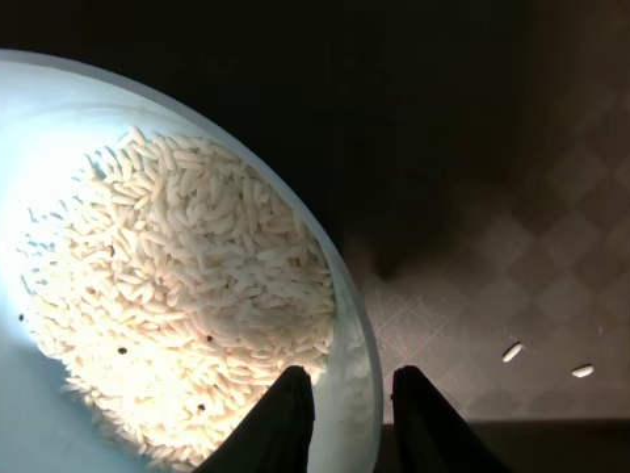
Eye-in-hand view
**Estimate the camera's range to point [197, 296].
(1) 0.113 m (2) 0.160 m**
(1)

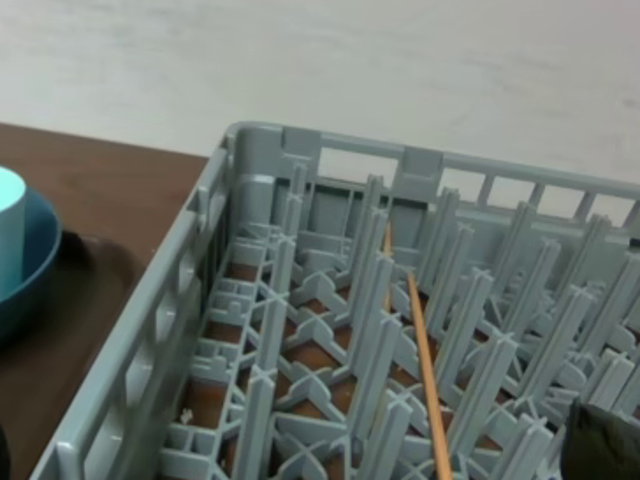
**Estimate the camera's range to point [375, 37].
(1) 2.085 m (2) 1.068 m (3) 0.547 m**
(3)

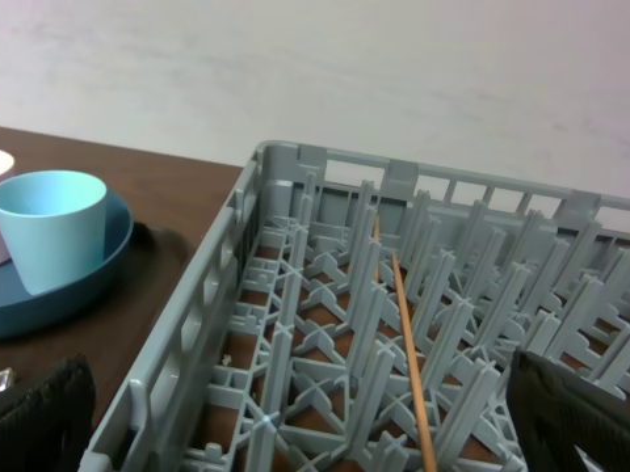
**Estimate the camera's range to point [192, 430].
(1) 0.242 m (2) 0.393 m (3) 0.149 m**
(1)

